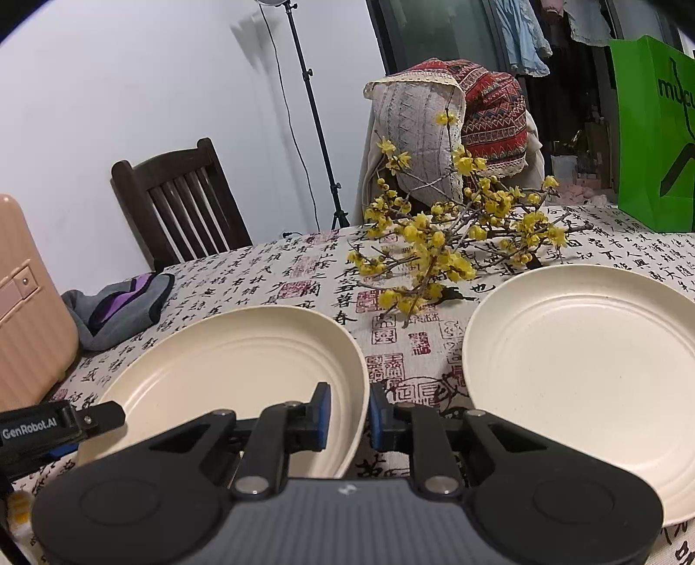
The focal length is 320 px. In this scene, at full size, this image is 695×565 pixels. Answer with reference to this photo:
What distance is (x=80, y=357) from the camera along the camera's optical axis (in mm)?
309

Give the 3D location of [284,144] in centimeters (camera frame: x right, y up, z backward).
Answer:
(-33.5, 86.6, -148.4)

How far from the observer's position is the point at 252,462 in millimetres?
63

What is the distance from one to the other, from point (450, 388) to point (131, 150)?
0.81 meters

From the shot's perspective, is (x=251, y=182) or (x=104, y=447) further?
(x=251, y=182)

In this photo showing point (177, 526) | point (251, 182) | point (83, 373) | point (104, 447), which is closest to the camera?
point (177, 526)

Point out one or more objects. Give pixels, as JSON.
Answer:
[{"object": "green bag", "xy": [656, 131]}]

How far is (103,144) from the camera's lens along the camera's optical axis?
1.551 ft

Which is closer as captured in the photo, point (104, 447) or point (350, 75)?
point (104, 447)

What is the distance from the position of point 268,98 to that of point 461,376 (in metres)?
1.70

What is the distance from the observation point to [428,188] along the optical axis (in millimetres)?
748

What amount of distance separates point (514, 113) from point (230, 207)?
883 mm

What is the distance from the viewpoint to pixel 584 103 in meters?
2.28

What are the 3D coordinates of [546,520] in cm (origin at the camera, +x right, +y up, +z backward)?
(3.4, -3.6, -3.9)

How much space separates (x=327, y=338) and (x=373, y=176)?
2.865 ft

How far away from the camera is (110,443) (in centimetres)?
15.4

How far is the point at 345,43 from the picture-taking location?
1.20 meters

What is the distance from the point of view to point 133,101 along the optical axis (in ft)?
1.77
